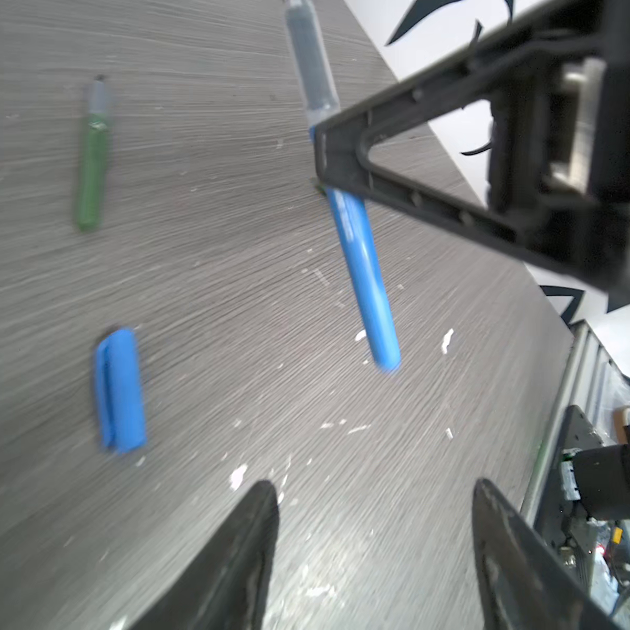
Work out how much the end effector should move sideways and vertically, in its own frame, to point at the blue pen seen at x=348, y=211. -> 0.6 cm left; 6.0 cm up.
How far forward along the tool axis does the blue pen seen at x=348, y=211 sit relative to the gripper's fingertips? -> 5.8 cm.
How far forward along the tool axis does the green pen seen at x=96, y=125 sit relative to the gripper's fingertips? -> 19.9 cm.
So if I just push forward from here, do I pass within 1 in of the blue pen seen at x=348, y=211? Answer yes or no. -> No.
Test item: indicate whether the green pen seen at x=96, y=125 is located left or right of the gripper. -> Left.
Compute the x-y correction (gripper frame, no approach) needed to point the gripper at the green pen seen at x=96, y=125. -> 18.2 cm left; 8.1 cm up.
